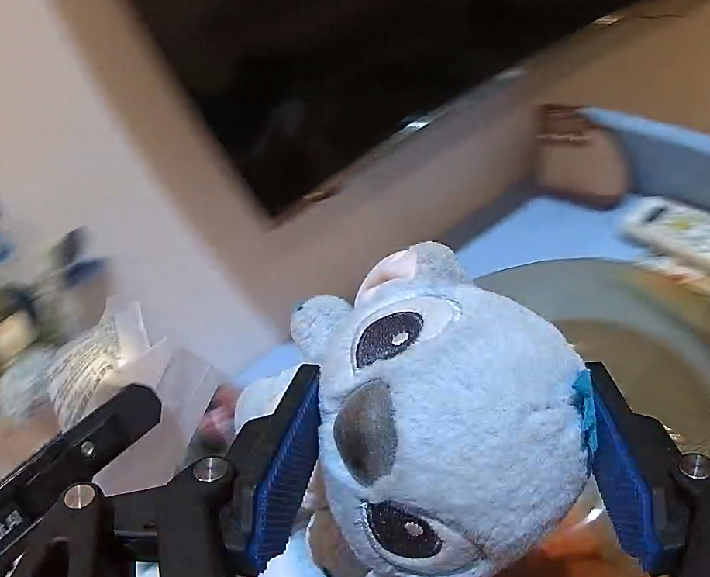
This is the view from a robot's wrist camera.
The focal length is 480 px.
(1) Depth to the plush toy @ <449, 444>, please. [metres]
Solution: 0.099 metres
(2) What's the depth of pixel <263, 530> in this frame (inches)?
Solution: 2.9 inches
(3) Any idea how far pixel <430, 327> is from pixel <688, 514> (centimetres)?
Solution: 7.5 centimetres
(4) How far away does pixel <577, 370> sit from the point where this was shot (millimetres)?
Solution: 108 millimetres
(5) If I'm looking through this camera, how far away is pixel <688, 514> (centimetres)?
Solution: 5.8 centimetres
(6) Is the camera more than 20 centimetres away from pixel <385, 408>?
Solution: no
